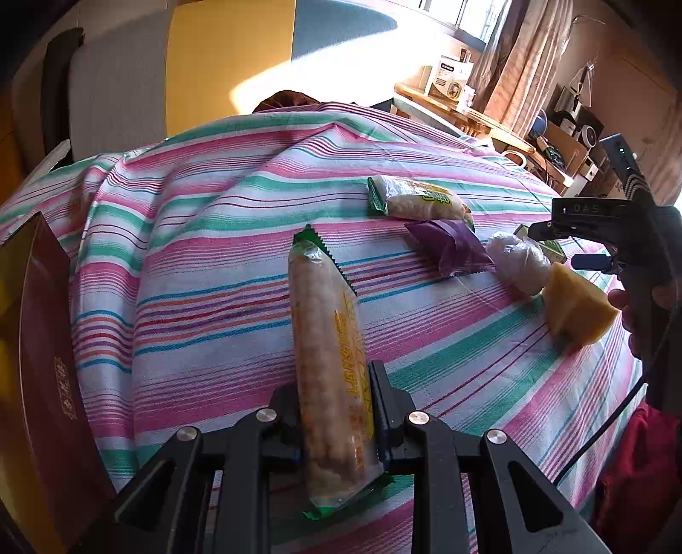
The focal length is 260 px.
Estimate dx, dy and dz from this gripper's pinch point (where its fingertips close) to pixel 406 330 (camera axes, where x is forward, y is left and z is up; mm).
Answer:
(21, -40, 16)

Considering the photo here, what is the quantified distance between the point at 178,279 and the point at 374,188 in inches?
6.90

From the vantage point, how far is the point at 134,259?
0.147 meters

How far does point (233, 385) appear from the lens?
0.364 feet

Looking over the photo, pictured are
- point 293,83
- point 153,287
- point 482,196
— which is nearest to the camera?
point 153,287

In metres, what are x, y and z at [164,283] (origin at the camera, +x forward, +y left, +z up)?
(0.128, 0.102, 0.009)

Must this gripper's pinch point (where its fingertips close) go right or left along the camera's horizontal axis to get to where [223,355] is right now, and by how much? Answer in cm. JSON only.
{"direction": "left", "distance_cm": 5.7}

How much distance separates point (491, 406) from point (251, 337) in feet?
0.471

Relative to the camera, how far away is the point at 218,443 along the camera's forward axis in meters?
0.066

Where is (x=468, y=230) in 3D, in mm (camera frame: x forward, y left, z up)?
(178, -98, 52)

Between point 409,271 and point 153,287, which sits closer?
point 153,287

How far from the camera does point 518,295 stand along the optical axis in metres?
0.196

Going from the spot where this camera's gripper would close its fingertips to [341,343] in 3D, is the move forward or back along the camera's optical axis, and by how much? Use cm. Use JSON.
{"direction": "back", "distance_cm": 4.6}

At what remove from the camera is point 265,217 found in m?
0.184

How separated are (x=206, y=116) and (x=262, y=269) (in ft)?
2.487

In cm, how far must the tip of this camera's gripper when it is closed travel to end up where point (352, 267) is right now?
6.9

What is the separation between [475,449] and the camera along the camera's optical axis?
6.3cm

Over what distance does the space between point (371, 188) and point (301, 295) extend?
6.82 inches

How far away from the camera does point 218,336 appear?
12.3 centimetres

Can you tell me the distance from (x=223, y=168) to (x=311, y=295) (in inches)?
8.23

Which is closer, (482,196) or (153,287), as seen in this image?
(153,287)

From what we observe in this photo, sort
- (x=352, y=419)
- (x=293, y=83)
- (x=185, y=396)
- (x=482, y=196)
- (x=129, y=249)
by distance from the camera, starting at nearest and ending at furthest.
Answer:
(x=352, y=419) → (x=185, y=396) → (x=129, y=249) → (x=482, y=196) → (x=293, y=83)

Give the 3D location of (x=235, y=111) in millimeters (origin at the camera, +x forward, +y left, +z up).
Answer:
(599, 314, 569)

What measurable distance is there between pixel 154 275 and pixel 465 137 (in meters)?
0.725

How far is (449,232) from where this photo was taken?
17.1 cm

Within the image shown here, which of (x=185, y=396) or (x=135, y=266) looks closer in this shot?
(x=185, y=396)

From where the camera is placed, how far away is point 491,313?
6.92 inches
